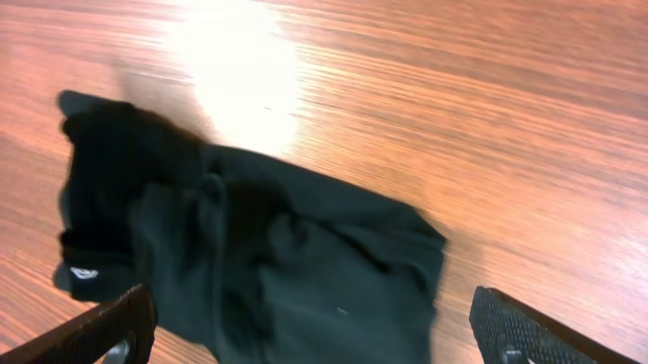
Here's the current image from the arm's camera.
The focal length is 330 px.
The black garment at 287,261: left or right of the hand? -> Left.
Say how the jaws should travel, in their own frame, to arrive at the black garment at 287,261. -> Left: 2.4 cm; down: 7.3 cm; forward: 11.1 cm.
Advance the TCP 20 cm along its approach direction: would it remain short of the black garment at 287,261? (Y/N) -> N.
